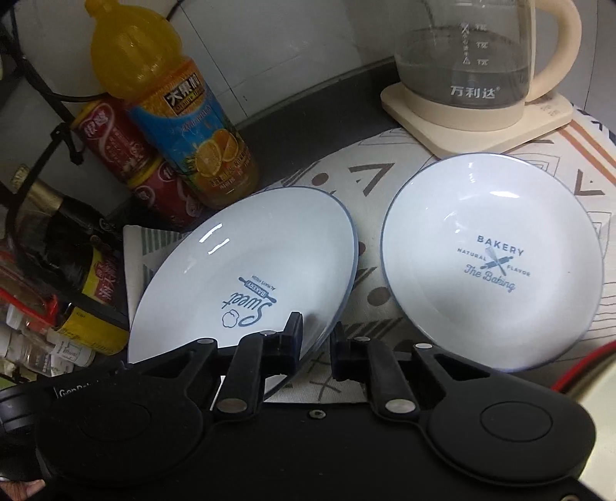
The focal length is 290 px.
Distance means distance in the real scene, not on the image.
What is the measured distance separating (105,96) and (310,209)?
0.793 ft

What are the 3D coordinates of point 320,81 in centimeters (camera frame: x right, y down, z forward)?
(0.4, -22.4, 32.2)

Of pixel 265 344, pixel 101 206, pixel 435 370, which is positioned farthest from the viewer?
pixel 101 206

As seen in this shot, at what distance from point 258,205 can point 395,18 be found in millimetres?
210

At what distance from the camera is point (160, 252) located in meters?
0.27

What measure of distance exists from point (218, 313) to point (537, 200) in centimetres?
27.0

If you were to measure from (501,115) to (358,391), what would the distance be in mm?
266

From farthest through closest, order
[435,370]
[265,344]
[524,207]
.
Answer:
1. [524,207]
2. [265,344]
3. [435,370]

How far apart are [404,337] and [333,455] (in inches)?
6.20

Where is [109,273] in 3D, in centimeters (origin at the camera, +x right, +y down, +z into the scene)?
(-20.3, 1.7, 22.6)

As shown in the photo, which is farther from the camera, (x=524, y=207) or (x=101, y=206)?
(x=101, y=206)

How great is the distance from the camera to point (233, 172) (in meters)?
0.28

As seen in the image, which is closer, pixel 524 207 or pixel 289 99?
pixel 524 207

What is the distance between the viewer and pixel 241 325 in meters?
0.19

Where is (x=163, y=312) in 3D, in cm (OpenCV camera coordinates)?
(-12.4, 4.6, 20.5)

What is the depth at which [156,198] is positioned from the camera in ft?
0.93

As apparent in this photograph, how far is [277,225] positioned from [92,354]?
30.0 cm

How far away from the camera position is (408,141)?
276 millimetres

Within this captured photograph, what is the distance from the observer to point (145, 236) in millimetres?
264

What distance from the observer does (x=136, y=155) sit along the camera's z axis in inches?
9.75

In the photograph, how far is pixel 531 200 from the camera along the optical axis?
18.5 cm

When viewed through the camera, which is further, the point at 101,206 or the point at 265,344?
the point at 101,206

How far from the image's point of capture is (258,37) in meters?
0.25
